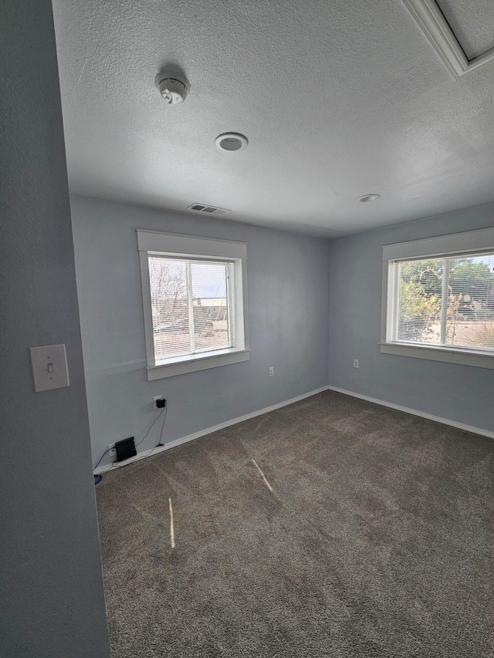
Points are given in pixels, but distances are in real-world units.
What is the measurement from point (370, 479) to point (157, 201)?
3.01 meters

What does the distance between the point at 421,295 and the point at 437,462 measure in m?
1.93

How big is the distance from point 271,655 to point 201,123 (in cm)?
245

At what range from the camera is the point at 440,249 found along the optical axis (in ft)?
9.95

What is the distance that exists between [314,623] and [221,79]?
2.42 m

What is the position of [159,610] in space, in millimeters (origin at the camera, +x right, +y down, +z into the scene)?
(-428, 1375, 1305)

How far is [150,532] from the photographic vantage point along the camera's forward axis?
1752 mm

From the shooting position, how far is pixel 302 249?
3.86 m

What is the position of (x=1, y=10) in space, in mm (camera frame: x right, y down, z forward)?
(-588, -763, 640)

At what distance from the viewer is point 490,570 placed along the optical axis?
57.5 inches

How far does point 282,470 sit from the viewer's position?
7.70 ft

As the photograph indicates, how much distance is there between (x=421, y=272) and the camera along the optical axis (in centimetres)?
333

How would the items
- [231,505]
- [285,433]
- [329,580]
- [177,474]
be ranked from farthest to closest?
1. [285,433]
2. [177,474]
3. [231,505]
4. [329,580]

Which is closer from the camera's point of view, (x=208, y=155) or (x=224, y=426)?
(x=208, y=155)

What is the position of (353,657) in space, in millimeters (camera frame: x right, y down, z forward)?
(443, 1373, 1116)

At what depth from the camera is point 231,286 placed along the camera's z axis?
10.7 feet

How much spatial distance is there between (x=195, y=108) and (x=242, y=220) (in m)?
1.85

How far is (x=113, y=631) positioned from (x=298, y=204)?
3112 mm

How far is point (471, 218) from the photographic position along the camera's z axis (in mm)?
2820

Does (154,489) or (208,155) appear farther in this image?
(154,489)

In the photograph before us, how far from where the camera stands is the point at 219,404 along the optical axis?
3148 mm

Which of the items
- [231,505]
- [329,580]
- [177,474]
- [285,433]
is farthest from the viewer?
[285,433]

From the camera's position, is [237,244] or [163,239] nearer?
[163,239]
